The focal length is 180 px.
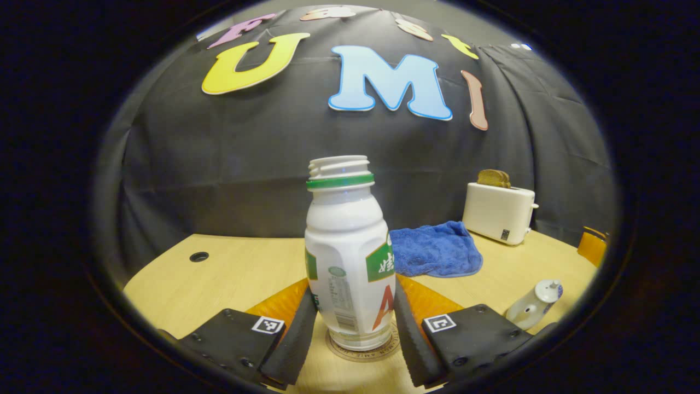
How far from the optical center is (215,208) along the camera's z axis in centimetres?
36.9

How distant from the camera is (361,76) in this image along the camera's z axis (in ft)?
1.120

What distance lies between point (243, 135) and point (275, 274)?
0.360 meters

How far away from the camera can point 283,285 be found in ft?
0.812

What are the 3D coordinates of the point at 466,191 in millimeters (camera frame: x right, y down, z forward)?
(393, -37, 499)

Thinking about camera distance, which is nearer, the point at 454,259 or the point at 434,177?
the point at 454,259

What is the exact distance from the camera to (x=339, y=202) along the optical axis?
0.089 m

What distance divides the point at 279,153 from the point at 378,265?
0.368 metres

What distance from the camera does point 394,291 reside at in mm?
105

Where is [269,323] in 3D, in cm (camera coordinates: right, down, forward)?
(-4.2, 7.2, 6.2)

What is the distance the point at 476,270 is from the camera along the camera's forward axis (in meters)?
0.252

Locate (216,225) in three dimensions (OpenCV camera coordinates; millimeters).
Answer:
(-382, 78, 385)

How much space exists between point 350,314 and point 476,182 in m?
0.610

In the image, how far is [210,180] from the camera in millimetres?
344

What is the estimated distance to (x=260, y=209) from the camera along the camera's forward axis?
15.55 inches

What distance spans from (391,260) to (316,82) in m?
0.453

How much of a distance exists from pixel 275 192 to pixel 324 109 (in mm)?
252

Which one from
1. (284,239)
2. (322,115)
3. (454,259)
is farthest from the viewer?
(284,239)

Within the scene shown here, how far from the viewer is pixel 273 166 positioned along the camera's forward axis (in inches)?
14.58

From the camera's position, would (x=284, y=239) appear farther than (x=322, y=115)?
Yes

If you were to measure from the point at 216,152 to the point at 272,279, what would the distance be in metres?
0.365

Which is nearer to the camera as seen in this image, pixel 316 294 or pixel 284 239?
pixel 316 294

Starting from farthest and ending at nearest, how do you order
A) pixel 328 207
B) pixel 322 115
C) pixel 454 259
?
pixel 322 115 → pixel 454 259 → pixel 328 207
